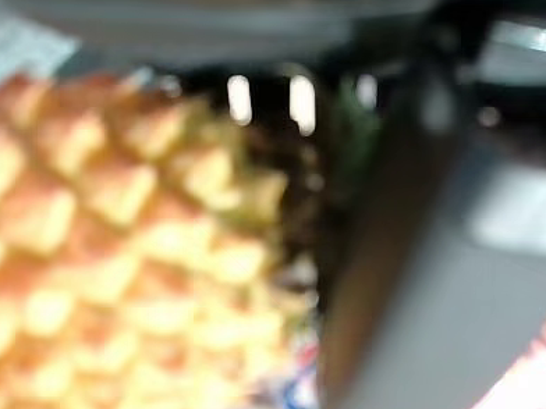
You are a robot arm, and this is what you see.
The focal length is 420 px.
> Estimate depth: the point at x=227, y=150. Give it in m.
The z-distance from the camera to the point at x=227, y=150 is 0.107 m.
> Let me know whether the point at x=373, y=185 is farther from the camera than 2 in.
yes
